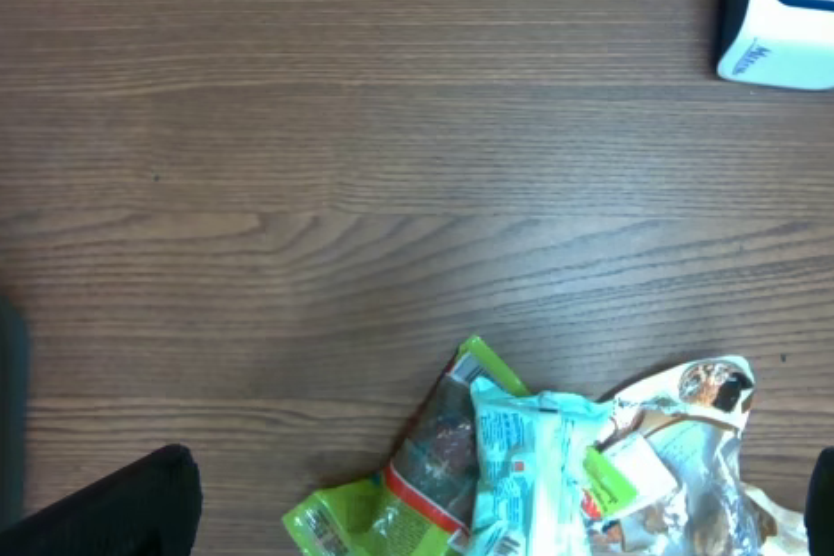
In the plane perpendicular to the gripper's axis, the tool must move to align with the packet at x=376, y=530 by 2.7 inches left and 8.2 inches down.
The packet at x=376, y=530 lies at roughly 13.2 inches from the camera.
